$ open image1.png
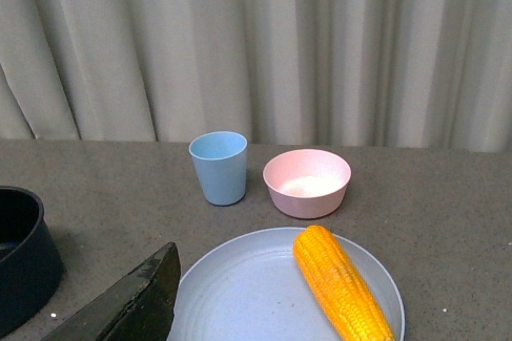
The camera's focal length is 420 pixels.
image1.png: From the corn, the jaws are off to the left as seen in the photo.
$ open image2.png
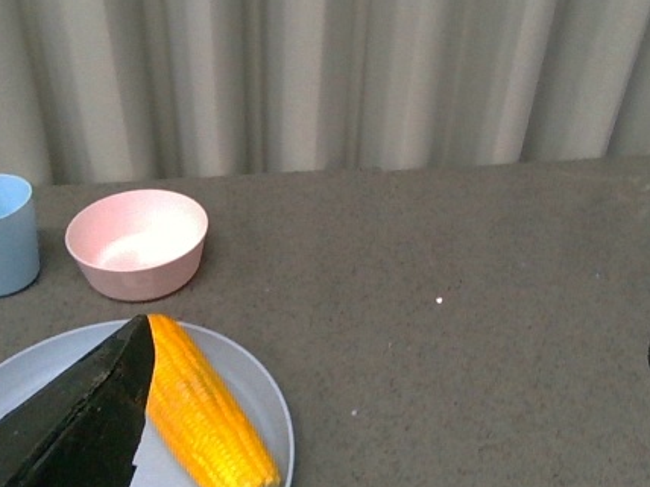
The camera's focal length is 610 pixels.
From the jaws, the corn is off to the left as seen in the photo.
